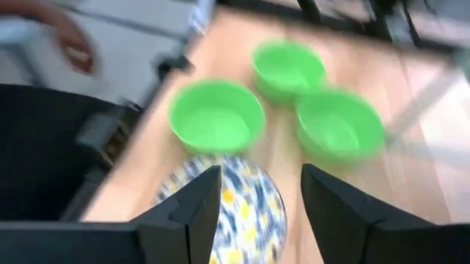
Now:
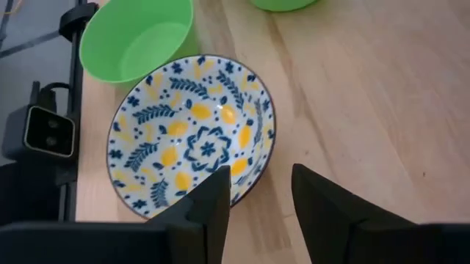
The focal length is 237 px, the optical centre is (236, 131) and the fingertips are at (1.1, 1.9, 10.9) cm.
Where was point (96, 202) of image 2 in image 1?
[110, 212]
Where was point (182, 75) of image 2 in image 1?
[234, 170]
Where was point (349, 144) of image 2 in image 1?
out of view
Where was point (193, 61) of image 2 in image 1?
[245, 164]
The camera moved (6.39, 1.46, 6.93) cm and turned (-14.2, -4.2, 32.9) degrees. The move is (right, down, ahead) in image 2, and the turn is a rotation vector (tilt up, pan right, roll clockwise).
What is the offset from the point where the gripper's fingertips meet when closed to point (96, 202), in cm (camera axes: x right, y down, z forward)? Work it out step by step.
Same point in image 1: (110, 212)
Lens distortion: small
With the camera's turn undone = (110, 212) rotated by (14.2, 4.2, -32.9) degrees = (181, 196)
Shift in x = 181 - 96 = 85 px
Pixels from centre = 181 - 236 = -55 px
Depth = (focal length × move right - pixels from centre × move ahead) / shift = (237 × 6.39 - (-55) × 6.93) / 85 = (1514.43 - (-381.15)) / 85 = 1895.58 / 85 = 22.3 cm
Right of the camera ≈ -13.4 cm
Down from the camera ≈ 6.6 cm
From the fingertips = (right, down, depth) - fingertips = (-13.4, 6.6, 22.3) - (1.1, 1.9, 10.9) = (-14.5, 4.7, 11.4) cm
Would the fingertips close on that exact spot? no
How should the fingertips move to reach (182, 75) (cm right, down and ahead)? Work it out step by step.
Same point in image 1: (234, 170)
Lens distortion: small
With the camera's turn undone = (234, 170) rotated by (14.2, 4.2, -32.9) degrees = (255, 104)
Shift in x = 255 - 182 = 73 px
Pixels from centre = 255 - 236 = 19 px
Depth = (focal length × move right - pixels from centre × move ahead) / shift = (237 × 6.39 - 19 × 6.93) / 73 = (1514.43 - 131.67) / 73 = 1382.76 / 73 = 18.9 cm
Right of the camera = (x - centre x) × depth / focal length = (182 - 236) × 18.9 / 237 = -4.3 cm
Down from the camera = (y - centre y) × depth / focal length = (75 - 131) × 18.9 / 237 = -4.5 cm
From the fingertips = (right, down, depth) - fingertips = (-4.3, -4.5, 18.9) - (1.1, 1.9, 10.9) = (-5.4, -6.4, 8.0) cm
Would the fingertips close on that exact spot? no
